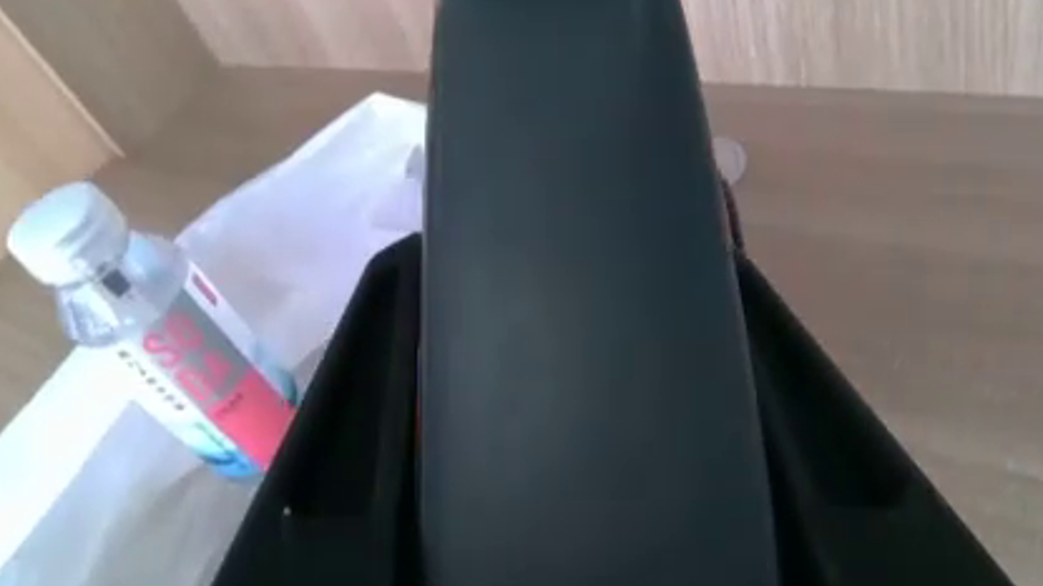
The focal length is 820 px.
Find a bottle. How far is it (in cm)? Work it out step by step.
Location: (141, 305)
Endpoints: (121, 364), (204, 276)
Size in pixels = sqrt((204 - 121)^2 + (364 - 276)^2) = 121 px
Physical size: about 4.8 cm
Depth = focal length * physical size / size in pixels = 820 * 4.8 / 121 = 32.5 cm
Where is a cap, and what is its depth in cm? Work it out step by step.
Location: (69, 232)
Endpoints: (32, 273), (106, 198)
Size in pixels = sqrt((106 - 32)^2 + (273 - 198)^2) = 105 px
Physical size: about 3.9 cm
Depth = focal length * physical size / size in pixels = 820 * 3.9 / 105 = 30.5 cm
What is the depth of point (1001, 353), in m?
0.319
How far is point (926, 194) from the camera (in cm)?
38.8
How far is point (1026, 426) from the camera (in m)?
0.296
